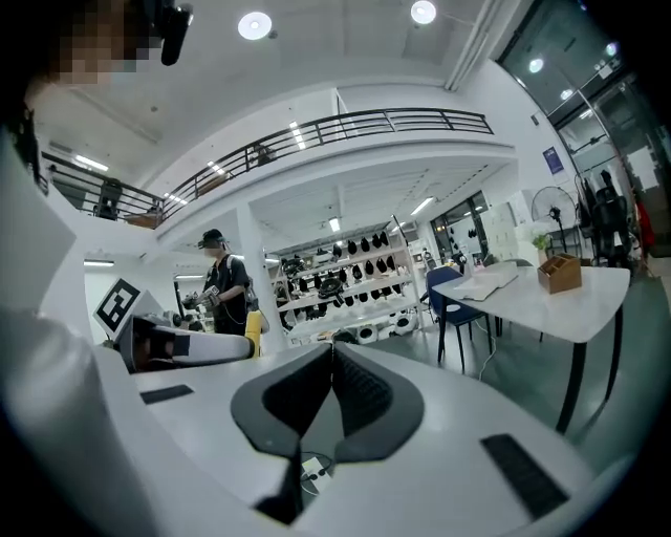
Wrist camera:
Q1. Estimate how far from the lens pixel (271, 184) is.
A1. 6.9 ft

Q2. Am I right that pixel (250, 196) is closer to the camera than pixel (259, 211), or not?
A2. Yes

Q3. Need the farther of pixel (366, 316) and pixel (206, 337) from the camera.
A3. Pixel (366, 316)

Q4. Pixel (194, 219) is how far from the camera?
A4. 7.4 ft

Q5. From this vantage point, how far off is pixel (220, 219)?
A5. 7.7 ft

Q6. what's the real distance pixel (194, 219) to pixel (366, 316)
A6. 11.1 ft

